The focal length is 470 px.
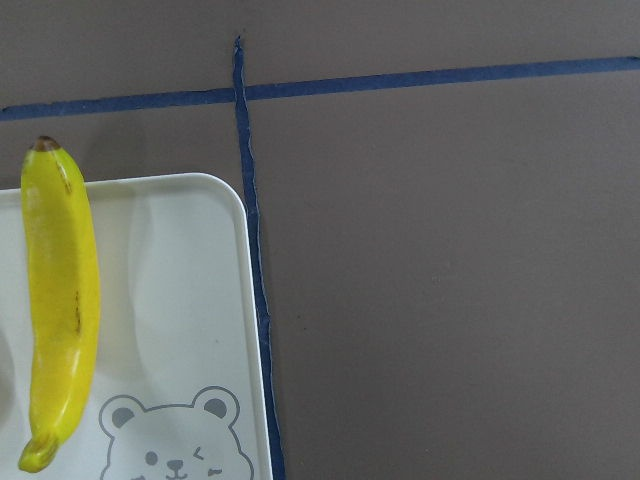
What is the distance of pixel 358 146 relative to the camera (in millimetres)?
339

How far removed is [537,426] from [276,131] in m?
0.30

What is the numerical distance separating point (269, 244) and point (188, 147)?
9.0 centimetres

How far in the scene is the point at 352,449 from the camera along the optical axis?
0.36 meters

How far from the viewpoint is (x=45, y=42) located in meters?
0.32

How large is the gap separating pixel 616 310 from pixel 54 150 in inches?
16.30

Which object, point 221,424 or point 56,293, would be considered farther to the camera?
point 221,424

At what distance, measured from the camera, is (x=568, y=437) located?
0.36 metres

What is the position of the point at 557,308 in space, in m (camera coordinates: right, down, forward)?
(0.181, 0.050, 0.355)

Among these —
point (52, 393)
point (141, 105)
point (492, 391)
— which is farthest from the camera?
point (492, 391)

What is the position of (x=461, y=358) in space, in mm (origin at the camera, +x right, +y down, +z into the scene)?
(108, 88, 355)

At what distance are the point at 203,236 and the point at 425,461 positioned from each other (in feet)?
0.79

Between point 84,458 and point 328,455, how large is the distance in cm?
18.3

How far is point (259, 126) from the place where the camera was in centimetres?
33.4

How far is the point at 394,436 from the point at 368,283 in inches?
4.75

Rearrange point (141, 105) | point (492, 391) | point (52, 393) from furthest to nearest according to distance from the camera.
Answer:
point (492, 391), point (141, 105), point (52, 393)

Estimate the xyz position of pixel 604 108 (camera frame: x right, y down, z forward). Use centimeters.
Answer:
(21.1, -10.0, 34.4)

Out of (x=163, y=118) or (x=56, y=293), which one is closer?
(x=56, y=293)

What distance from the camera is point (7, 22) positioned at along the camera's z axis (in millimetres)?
322

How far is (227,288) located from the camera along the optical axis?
1.113ft

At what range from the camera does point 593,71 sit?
1.121ft

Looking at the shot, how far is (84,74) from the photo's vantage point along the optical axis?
0.33 meters
